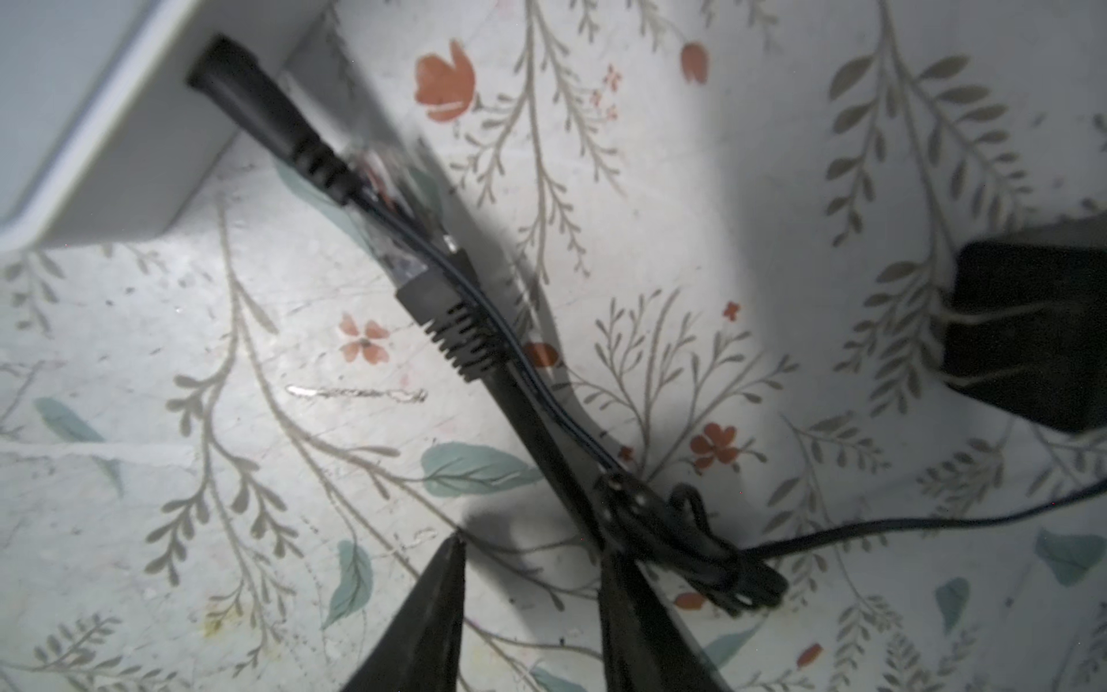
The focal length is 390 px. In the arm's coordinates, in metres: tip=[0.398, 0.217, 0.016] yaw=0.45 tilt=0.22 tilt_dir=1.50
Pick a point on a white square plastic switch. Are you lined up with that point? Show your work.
White square plastic switch: pixel (90, 119)
Spot straight below the gripper: (526, 537)
Gap right in the picture ≈ -0.058 m
Gap up in the picture ≈ 0.086 m
Picture right, in the arm's axes = (cos(yaw), sin(yaw)) = (cos(0.45), sin(0.45)) = (0.900, 0.435)
Picture up, in the arm's axes = (-sin(yaw), cos(yaw)) = (-0.435, 0.900)
Move = gap right · picture right + gap up · picture up = -0.058 · (0.900, 0.435) + 0.086 · (-0.435, 0.900) = (-0.090, 0.052) m
Target = tip + move = (0.398, 0.217) + (-0.090, 0.052) = (0.308, 0.269) m
Distance to move = √((-0.090)² + 0.052²) = 0.104 m
Lined up (within 0.02 m)? 0.104 ≥ 0.02, so no
